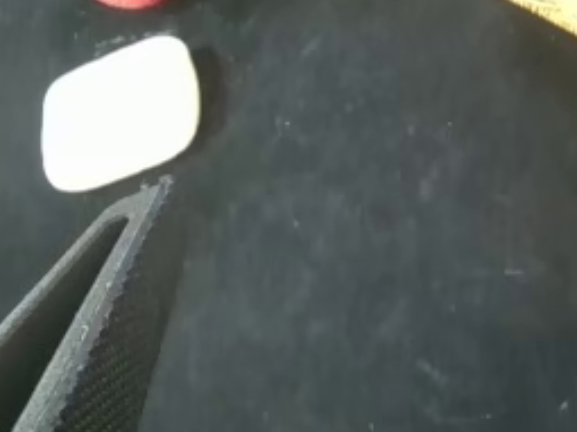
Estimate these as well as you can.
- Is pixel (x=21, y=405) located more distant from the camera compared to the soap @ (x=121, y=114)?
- no
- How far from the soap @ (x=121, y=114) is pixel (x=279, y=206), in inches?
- 4 in
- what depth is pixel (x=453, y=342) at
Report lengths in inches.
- 11 in
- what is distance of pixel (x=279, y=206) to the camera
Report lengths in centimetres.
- 33 cm
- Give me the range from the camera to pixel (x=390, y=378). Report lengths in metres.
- 0.28 m
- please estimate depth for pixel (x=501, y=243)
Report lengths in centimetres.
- 28 cm
